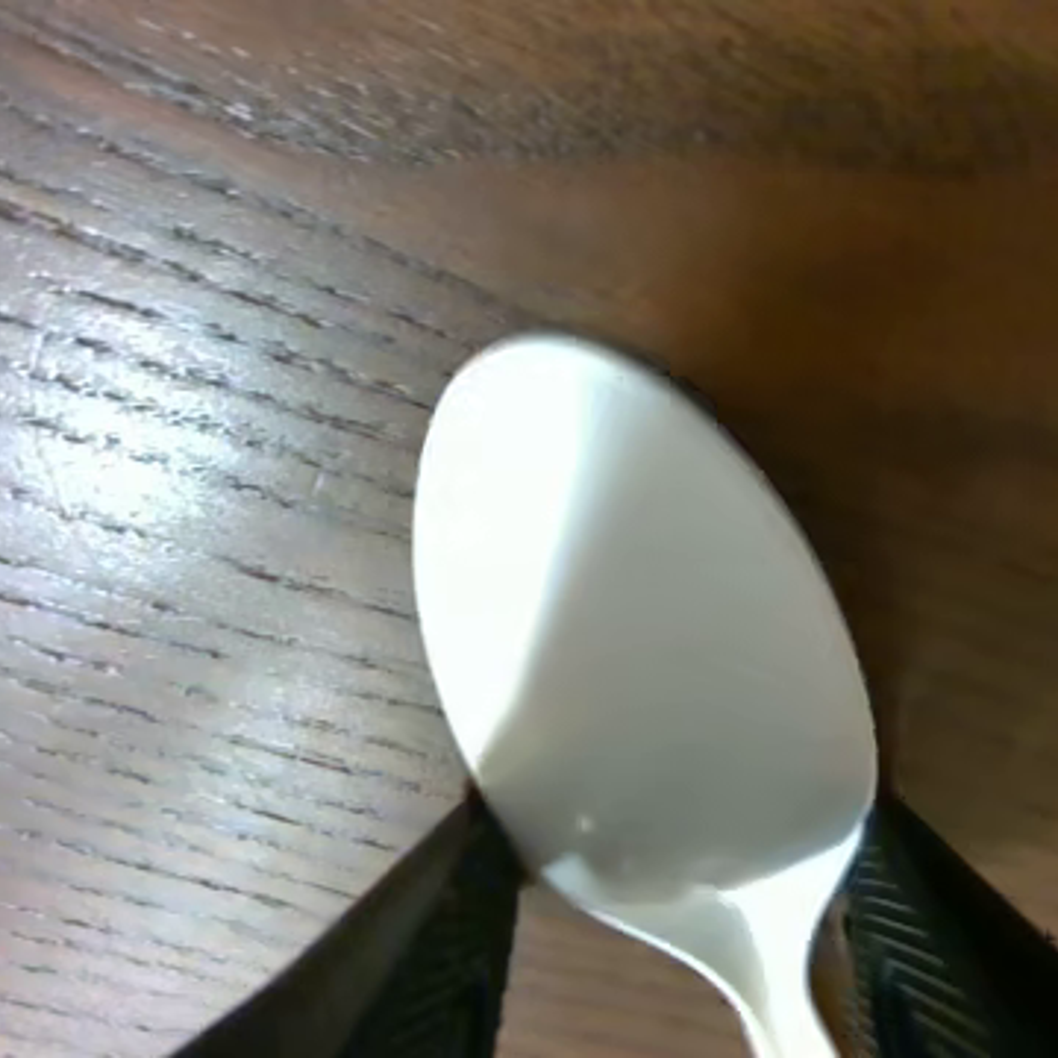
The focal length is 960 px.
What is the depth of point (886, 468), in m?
0.079
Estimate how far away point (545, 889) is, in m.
0.097
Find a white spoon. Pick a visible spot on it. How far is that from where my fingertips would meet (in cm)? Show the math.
Where the fingertips would meet: at (659, 874), depth ≈ 9.5 cm
White spoon: at (633, 630), depth ≈ 7.9 cm
Ahead = object depth - fingertip depth = 7.9 - 9.5 = -1.6 cm
Right of the fingertips ≈ -0.2 cm
Down from the fingertips ≈ -2.6 cm
Straight-line distance = √(ahead² + right² + down²) = √((-1.6)² + (-0.2)² + (-2.6)²) = 3.1 cm
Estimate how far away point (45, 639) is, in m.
0.087
